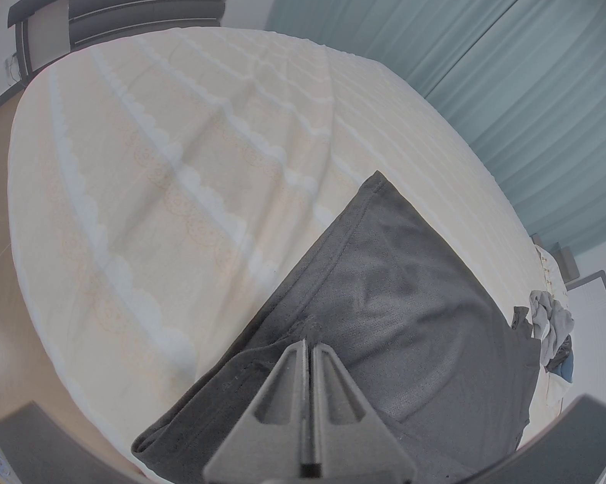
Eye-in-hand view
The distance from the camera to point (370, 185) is 8 inches.
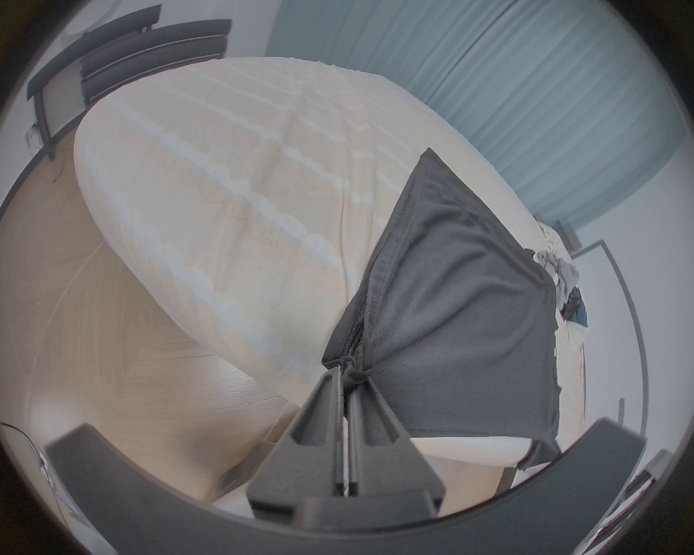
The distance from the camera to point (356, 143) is 9 inches.
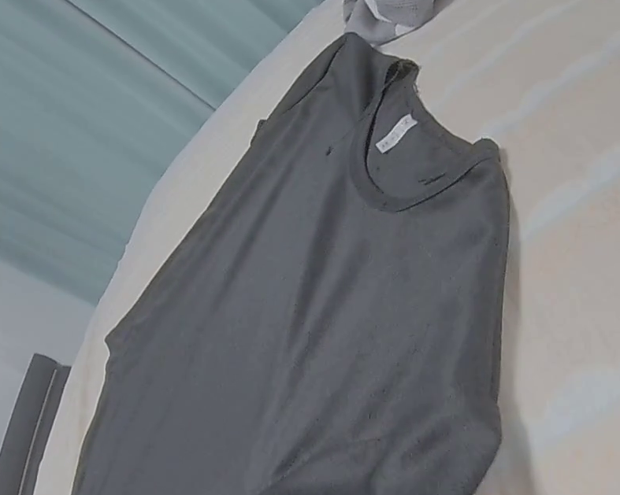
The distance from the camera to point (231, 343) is 11 inches.
